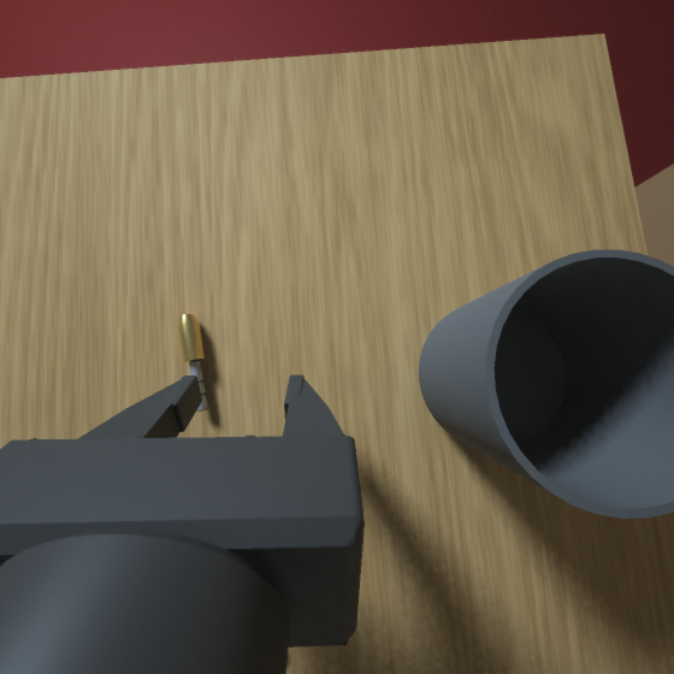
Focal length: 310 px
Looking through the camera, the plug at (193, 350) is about 17.8cm away.
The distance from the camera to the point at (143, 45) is 113.3cm.
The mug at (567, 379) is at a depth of 18.3cm.
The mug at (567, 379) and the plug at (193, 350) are 22.1cm apart.
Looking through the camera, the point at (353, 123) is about 20.6cm away.
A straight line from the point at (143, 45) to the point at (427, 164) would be 154.6cm long.
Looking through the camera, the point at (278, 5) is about 115.1cm away.
